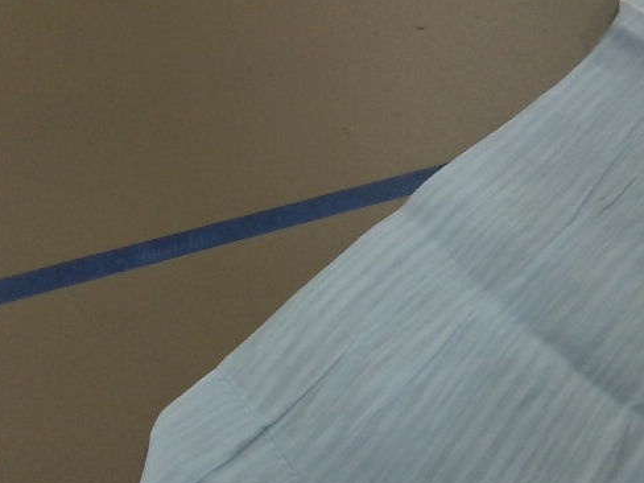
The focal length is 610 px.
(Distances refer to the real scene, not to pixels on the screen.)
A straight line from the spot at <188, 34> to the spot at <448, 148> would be 126 millimeters long.
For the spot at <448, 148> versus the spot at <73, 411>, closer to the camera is the spot at <73, 411>.
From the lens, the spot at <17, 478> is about 181 millimeters away.
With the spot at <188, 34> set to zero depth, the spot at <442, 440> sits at -96 millimeters.
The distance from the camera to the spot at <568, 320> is 205 millimeters.
